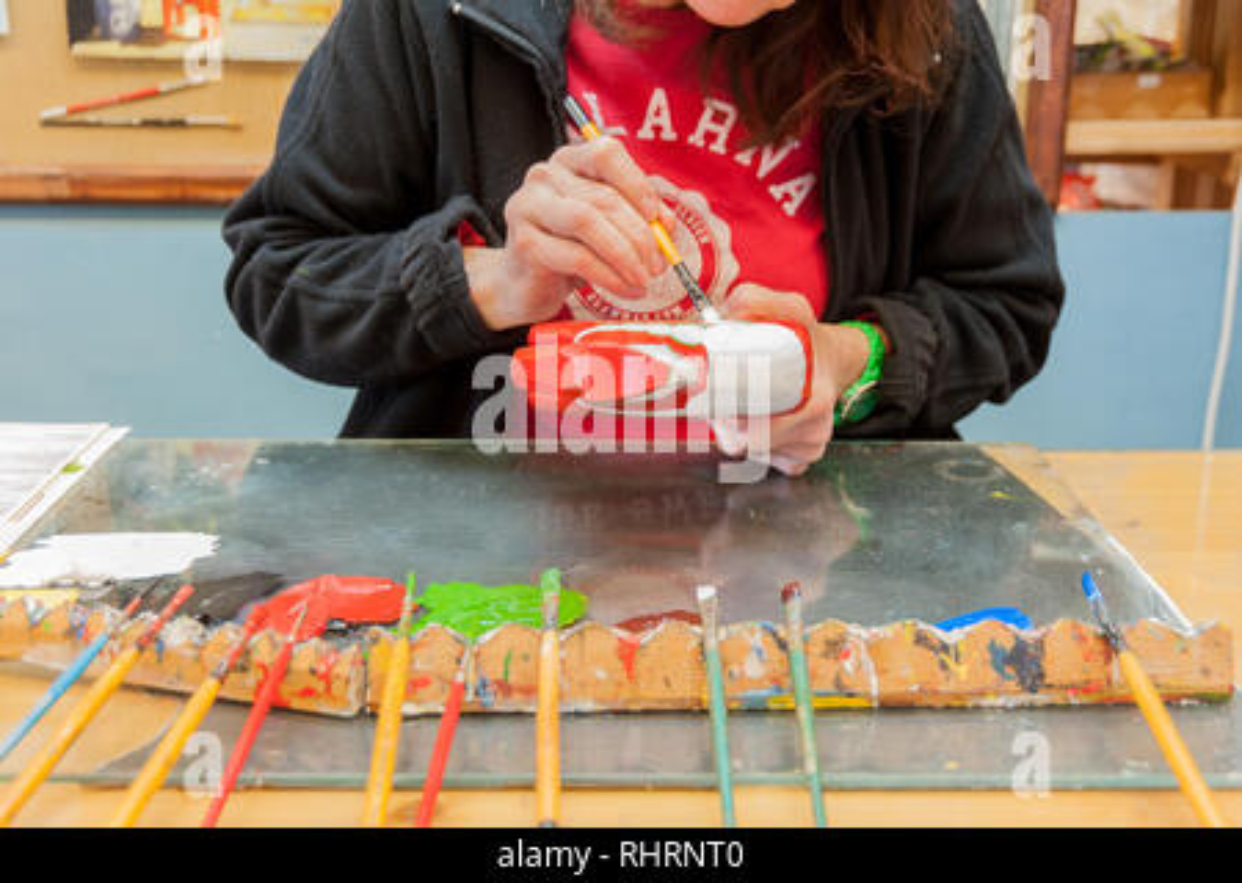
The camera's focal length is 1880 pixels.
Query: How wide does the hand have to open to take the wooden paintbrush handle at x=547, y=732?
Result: 1.0 centimeters
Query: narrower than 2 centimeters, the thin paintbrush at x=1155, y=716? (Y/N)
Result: Y
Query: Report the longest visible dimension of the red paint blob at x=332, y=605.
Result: 7.8 centimeters
